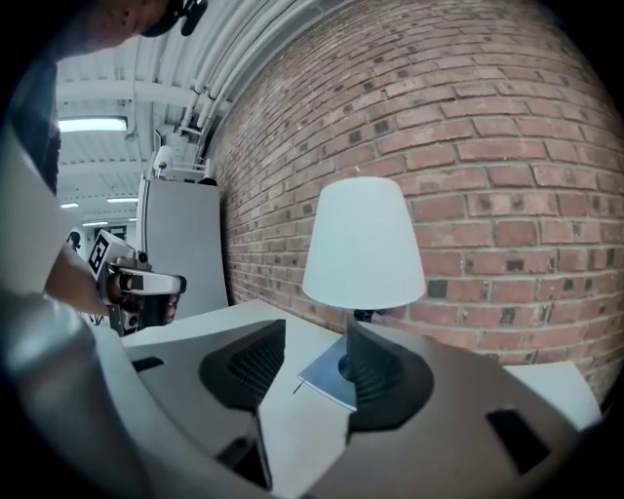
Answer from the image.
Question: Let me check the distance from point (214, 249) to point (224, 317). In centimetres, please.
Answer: roughly 56.0 cm

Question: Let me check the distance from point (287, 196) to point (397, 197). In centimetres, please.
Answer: roughly 44.6 cm

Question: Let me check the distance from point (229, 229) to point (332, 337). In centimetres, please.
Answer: roughly 99.0 cm

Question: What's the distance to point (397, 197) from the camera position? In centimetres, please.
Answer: Around 18.6 cm.

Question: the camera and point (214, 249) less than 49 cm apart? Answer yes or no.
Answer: No.

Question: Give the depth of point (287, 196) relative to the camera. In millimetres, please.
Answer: About 548 mm.

